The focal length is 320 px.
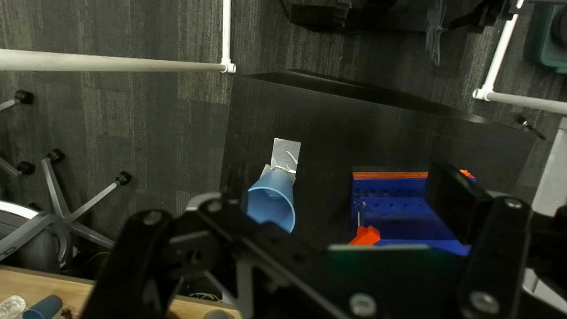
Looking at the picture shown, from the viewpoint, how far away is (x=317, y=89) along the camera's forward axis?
25.35 inches

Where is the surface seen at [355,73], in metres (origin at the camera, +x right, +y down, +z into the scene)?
(0.332, -0.400, 1.499)

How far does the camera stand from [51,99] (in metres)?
1.780

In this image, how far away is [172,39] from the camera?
155.7cm

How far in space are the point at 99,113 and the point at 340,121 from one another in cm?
158.5

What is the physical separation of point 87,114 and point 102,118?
90mm

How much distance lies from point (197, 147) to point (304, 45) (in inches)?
29.57

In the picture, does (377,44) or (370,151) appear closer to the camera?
(370,151)

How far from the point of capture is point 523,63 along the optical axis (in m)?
1.442

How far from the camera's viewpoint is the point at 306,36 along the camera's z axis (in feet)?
4.904

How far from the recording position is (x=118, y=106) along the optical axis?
172.3 centimetres

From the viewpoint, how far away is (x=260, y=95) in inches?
24.39

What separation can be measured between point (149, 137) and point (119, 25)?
0.562 metres

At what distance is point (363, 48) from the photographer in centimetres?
147.0

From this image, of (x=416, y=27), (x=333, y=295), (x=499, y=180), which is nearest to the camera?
(x=333, y=295)

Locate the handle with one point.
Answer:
(367,235)

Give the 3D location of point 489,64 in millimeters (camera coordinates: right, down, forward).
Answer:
(889, -418, 1410)

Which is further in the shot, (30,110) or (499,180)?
(30,110)
